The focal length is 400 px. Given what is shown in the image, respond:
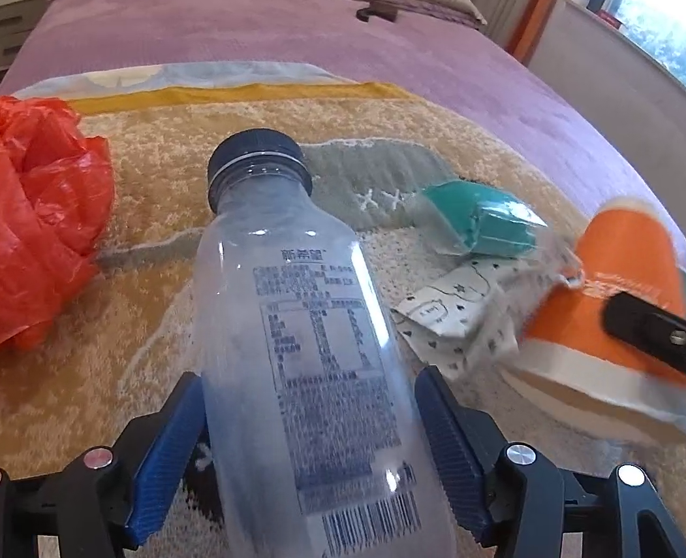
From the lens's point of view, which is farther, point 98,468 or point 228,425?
point 228,425

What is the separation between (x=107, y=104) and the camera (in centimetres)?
18.3

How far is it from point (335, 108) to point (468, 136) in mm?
94

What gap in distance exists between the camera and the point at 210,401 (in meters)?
0.10

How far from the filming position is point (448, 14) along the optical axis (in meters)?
1.42

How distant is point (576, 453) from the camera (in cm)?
14.5

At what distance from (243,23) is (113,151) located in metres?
0.85

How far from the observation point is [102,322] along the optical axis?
11.9 cm

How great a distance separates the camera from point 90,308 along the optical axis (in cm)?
11.9

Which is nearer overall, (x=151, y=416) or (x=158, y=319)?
(x=151, y=416)

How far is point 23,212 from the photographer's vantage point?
7.9 centimetres

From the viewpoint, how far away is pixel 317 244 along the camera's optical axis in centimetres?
11.7

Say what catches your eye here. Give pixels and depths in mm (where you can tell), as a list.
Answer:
- teal packet (483, 223): 171 mm
- clear plastic bottle (307, 387)
- spotted white wrapper (464, 321): 147 mm
- cup (605, 290)

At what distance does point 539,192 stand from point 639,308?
147 millimetres

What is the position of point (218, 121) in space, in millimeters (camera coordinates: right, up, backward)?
(-65, 83, -194)

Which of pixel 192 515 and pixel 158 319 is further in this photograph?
pixel 158 319

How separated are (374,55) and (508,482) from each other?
97.2 centimetres

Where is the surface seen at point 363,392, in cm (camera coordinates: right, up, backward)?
(0.5, -2.8, -9.7)
